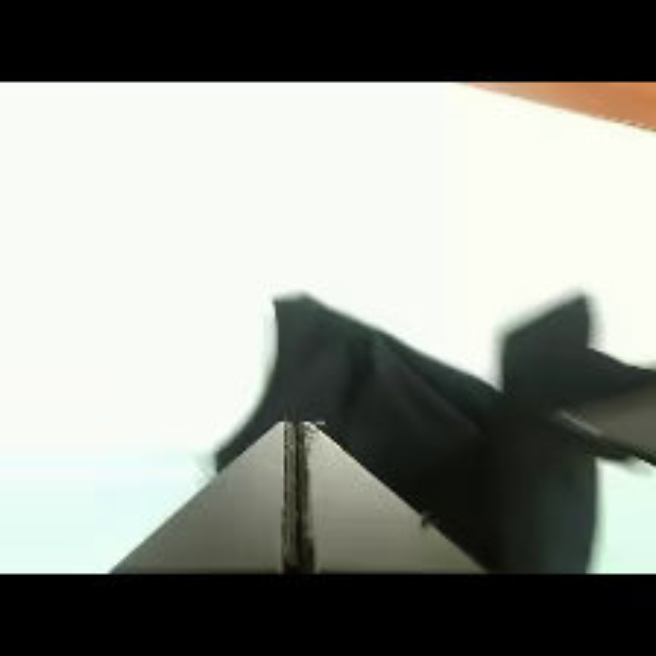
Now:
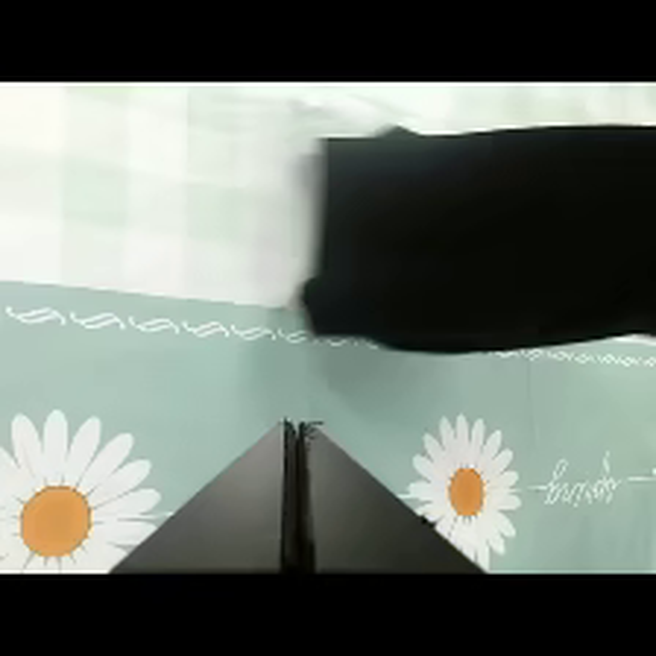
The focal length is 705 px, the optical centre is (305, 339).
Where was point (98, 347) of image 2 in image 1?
[185, 498]
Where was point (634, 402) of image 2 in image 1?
out of view
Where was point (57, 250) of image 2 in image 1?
[151, 420]
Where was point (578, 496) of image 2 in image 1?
out of view
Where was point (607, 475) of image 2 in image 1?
out of view
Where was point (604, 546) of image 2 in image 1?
out of view
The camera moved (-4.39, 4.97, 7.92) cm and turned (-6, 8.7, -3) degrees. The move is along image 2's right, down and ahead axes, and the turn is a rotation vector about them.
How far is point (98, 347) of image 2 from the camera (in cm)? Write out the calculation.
Match in image 1: (185, 498)
Lens distortion: small
Corrected for the turn = (185, 498) rotated by (6, -8.7, 3) degrees = (68, 417)
Shift in y = 417 - 347 = 70 px
Pixels from centre = 417 - 339 = 78 px
Depth = (focal length × move down - pixels from centre × move ahead) / shift = (705 × 4.97 - 78 × 7.92) / 70 = (3503.85 - 617.76) / 70 = 2886.09 / 70 = 41.2 cm
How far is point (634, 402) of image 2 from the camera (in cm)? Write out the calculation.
Match in image 1: out of view, so can't triangulate
Depth ≈ 68.0 cm
